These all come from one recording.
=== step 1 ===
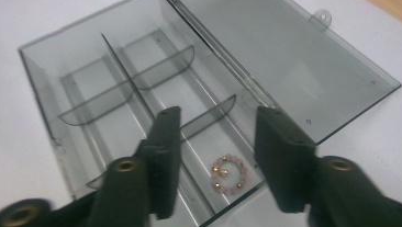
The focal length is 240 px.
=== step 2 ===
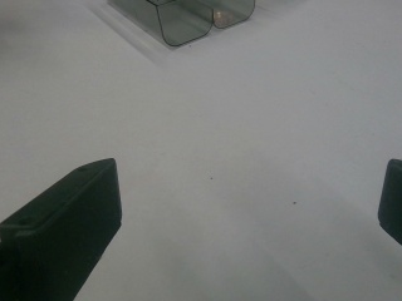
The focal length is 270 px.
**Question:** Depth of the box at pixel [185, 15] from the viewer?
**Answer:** 27.0 centimeters.

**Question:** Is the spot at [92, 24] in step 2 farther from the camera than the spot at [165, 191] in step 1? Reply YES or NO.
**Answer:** YES.

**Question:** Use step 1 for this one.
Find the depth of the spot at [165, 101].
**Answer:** 20.3 centimeters.

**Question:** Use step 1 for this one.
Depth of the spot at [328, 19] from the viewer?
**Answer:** 23.6 centimeters.

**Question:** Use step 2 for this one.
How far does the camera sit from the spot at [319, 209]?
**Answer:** 14.9 centimeters.

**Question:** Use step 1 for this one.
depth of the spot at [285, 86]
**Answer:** 20.9 centimeters.

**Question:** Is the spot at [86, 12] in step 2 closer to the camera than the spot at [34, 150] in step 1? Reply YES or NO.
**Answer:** NO.

